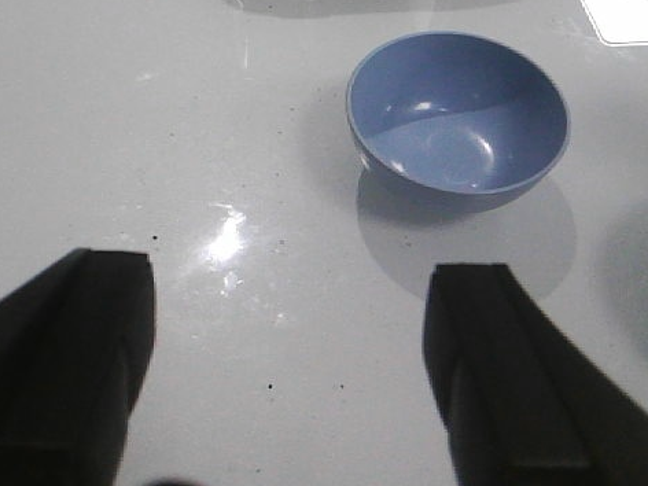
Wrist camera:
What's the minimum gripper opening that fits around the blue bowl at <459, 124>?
13.2 centimetres.
